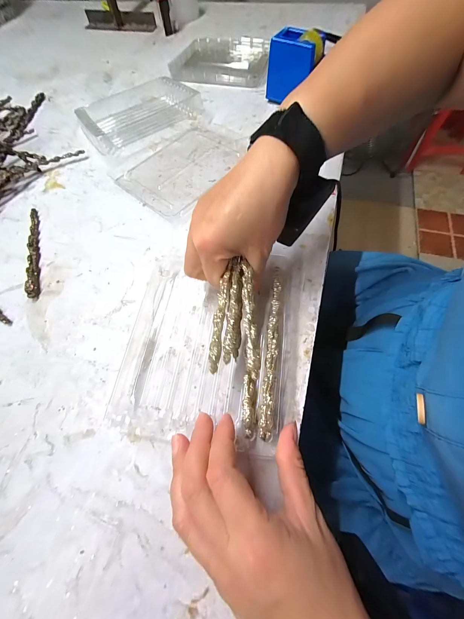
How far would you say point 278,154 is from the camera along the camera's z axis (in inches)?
6.57

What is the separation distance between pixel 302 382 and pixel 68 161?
1.528 ft

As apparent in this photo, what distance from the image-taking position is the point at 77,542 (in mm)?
179

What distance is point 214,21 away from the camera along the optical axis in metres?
0.634

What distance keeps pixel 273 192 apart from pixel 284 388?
0.161m

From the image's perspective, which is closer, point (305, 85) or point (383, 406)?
point (305, 85)

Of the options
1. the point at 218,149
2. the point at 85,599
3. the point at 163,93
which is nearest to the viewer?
the point at 85,599

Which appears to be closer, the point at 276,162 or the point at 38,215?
the point at 276,162

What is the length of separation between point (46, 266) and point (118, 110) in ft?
1.136

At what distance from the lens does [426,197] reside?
1.283 metres

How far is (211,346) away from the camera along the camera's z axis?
0.635ft

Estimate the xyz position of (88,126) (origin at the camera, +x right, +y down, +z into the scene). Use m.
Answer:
(-0.228, -0.291, 0.387)

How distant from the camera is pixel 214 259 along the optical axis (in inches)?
7.64

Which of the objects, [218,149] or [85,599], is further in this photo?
[218,149]

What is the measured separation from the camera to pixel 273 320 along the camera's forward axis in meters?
0.223

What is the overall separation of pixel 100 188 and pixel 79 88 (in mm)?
331

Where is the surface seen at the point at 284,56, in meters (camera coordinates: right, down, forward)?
(0.082, -0.390, 0.376)

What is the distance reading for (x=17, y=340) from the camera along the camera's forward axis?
25.4 cm

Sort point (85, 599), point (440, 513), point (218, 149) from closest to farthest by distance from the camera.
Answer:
point (85, 599) < point (440, 513) < point (218, 149)

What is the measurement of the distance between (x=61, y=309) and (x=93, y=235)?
0.348 feet

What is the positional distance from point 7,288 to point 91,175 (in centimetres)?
20.3

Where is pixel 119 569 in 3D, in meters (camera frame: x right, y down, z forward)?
(-0.078, 0.181, 0.170)

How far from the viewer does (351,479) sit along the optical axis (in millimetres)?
271
